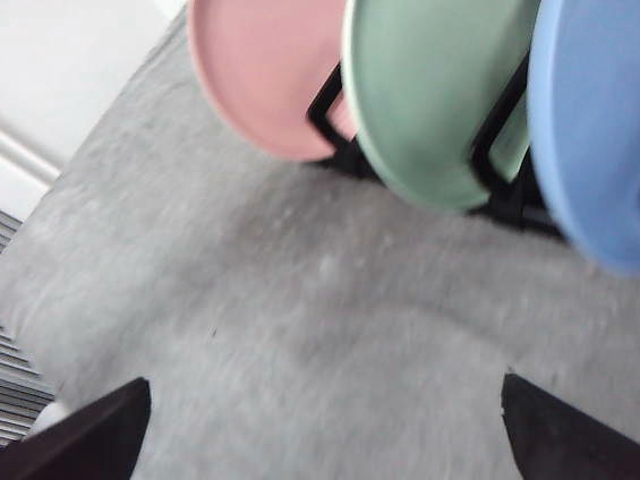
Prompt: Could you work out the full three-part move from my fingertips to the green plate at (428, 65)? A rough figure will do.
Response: About 7 centimetres right, 8 centimetres up and 27 centimetres forward.

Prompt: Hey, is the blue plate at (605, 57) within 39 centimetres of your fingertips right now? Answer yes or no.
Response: yes

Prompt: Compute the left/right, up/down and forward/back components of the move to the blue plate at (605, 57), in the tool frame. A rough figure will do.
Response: Using the gripper's own axes, the move from the fingertips to the blue plate at (605, 57) is 14 centimetres right, 8 centimetres up and 18 centimetres forward.

